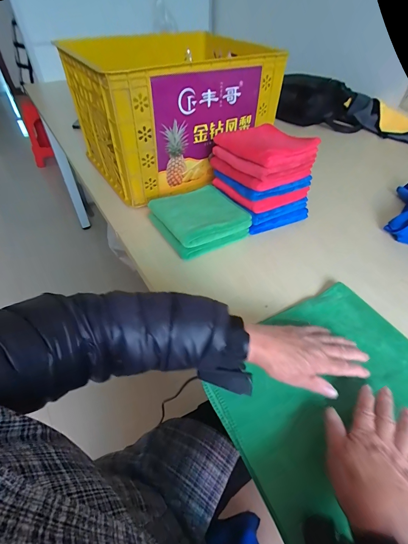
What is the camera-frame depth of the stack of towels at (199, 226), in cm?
62.2
